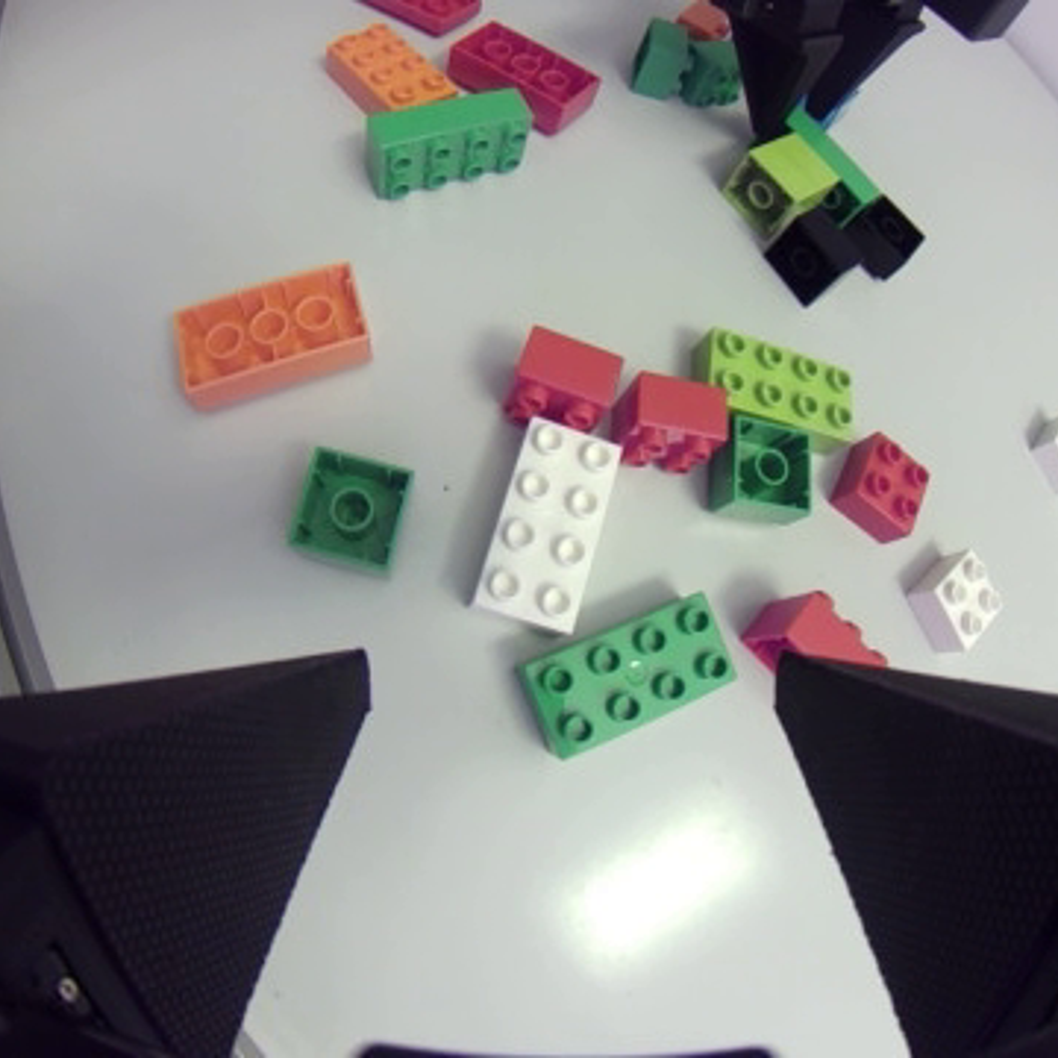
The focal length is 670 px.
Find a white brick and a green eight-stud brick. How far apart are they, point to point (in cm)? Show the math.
White brick: pixel (548, 527), depth ~ 20.4 cm
Green eight-stud brick: pixel (624, 677), depth ~ 19.9 cm
Difference across the image ~ 5.1 cm
Depth difference = 20.4 - 19.9 = 0.5 cm
Distance = sqrt(difference across the image**2 + depth difference**2) = sqrt(5.1**2 + 0.5**2) = 5.1 cm
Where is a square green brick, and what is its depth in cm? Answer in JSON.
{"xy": [365, 506], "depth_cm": 19.7}
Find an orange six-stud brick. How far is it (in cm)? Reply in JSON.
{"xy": [271, 333], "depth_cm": 20.3}
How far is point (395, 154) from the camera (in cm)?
21.6
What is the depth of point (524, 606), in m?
0.20
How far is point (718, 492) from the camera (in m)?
0.23
